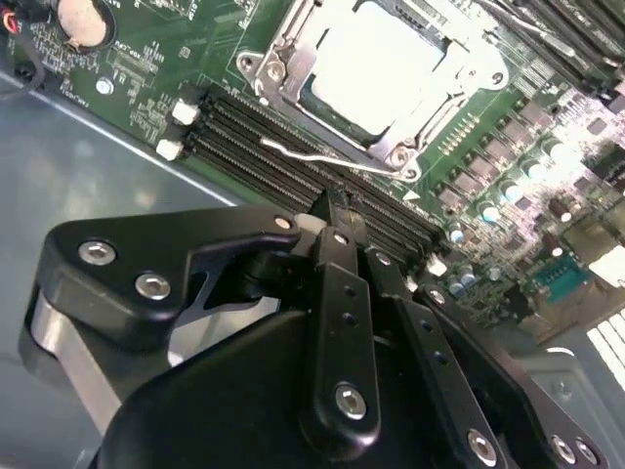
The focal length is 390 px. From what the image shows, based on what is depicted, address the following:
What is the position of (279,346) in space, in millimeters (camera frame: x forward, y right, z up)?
(75, -6, -22)

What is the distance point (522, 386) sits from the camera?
0.091m

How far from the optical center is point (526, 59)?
161 millimetres

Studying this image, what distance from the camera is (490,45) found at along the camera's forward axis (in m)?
0.158

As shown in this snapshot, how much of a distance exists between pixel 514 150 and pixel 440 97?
0.048 metres

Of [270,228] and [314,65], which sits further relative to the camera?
[314,65]

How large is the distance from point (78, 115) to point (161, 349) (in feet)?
0.524

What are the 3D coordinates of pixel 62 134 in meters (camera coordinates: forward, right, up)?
(0.186, -0.121, 0.048)

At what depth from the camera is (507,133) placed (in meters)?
0.173

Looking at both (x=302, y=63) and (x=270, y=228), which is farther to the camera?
(x=302, y=63)

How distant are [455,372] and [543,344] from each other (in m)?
0.168

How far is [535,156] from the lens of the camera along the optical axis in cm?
18.4

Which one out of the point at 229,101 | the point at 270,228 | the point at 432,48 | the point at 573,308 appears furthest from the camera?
the point at 573,308

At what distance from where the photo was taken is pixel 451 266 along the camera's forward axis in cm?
22.5

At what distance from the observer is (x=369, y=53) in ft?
0.517

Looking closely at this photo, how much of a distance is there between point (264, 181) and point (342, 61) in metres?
0.071

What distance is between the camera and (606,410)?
0.557 ft

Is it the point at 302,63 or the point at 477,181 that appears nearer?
the point at 302,63

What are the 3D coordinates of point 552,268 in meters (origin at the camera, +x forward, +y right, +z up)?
(0.218, 0.137, -0.020)

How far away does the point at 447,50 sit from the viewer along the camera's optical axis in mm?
156

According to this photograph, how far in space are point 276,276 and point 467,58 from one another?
12.2 centimetres

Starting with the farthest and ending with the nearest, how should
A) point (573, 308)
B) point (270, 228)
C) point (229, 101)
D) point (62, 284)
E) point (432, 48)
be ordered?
point (573, 308), point (229, 101), point (432, 48), point (270, 228), point (62, 284)

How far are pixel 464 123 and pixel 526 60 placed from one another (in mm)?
34
